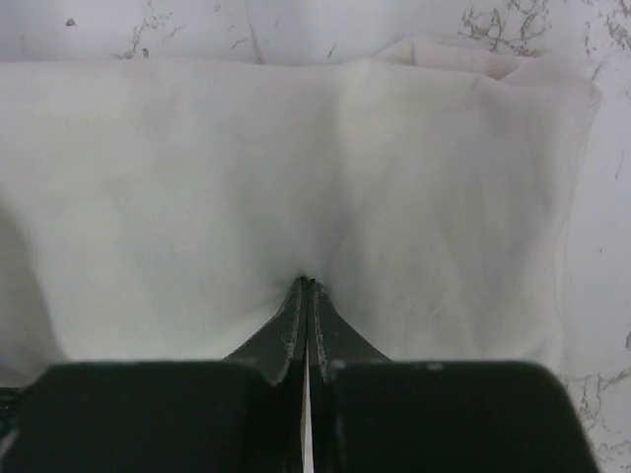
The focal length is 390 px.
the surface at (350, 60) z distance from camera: 14.6 centimeters
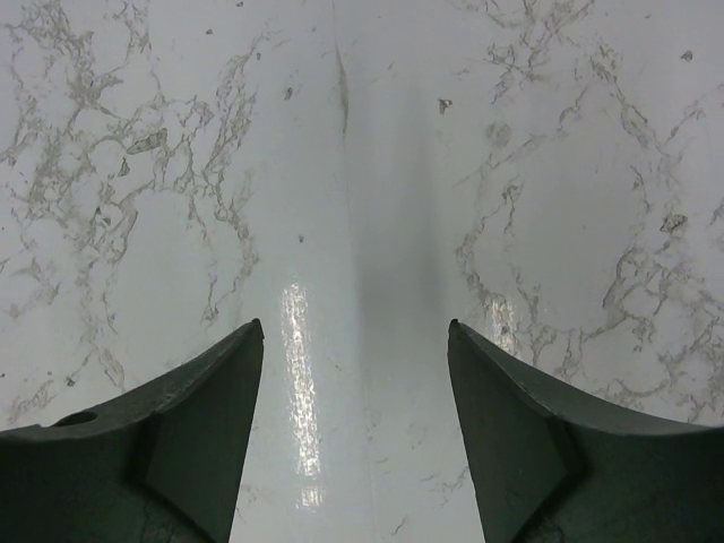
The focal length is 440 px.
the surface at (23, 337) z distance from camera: 26.2 centimeters
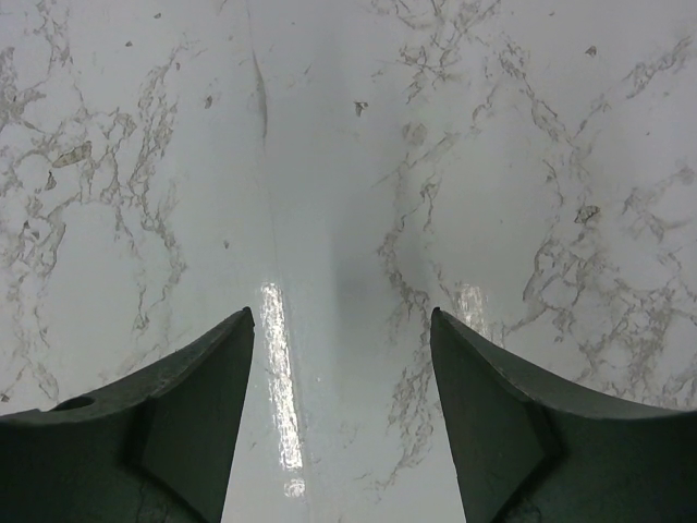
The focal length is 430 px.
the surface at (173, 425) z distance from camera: 8.1 centimeters
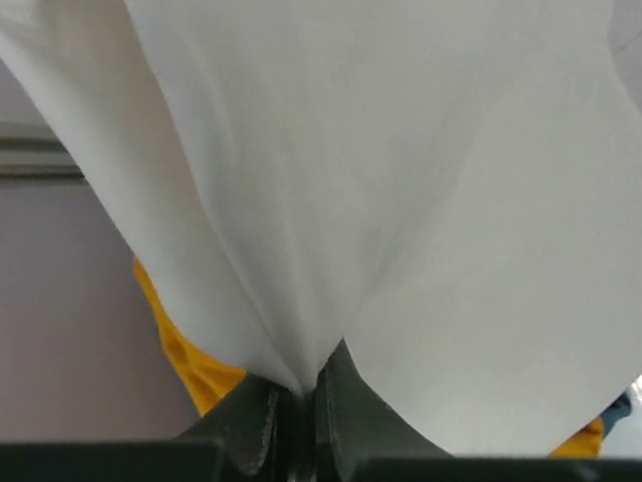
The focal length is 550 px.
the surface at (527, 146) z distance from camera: 23.2 centimeters
